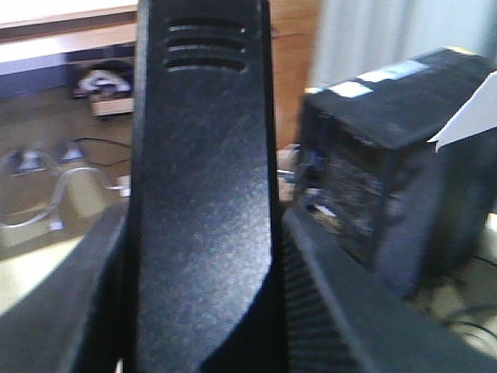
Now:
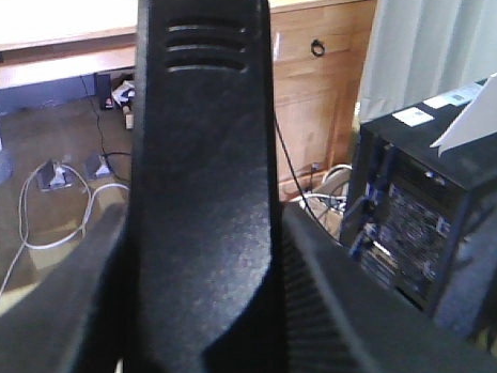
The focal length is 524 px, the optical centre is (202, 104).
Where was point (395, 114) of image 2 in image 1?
[332, 88]
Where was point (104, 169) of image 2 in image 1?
[74, 153]
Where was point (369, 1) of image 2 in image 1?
out of view
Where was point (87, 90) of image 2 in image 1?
[57, 80]
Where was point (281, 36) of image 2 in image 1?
hidden
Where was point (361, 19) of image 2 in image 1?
[310, 4]
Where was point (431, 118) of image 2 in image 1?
[369, 90]
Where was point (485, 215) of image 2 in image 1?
[412, 174]
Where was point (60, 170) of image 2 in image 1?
[32, 156]
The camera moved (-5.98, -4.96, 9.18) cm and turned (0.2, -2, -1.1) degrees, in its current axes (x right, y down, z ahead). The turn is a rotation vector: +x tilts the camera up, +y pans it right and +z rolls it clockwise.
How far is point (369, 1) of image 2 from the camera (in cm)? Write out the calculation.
Same point in image 1: out of view, so can't triangulate
Depth by eye ≈ 143.4 cm
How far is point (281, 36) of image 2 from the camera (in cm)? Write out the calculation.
Same point in image 1: hidden, so can't triangulate
Depth by eye ≈ 136.4 cm
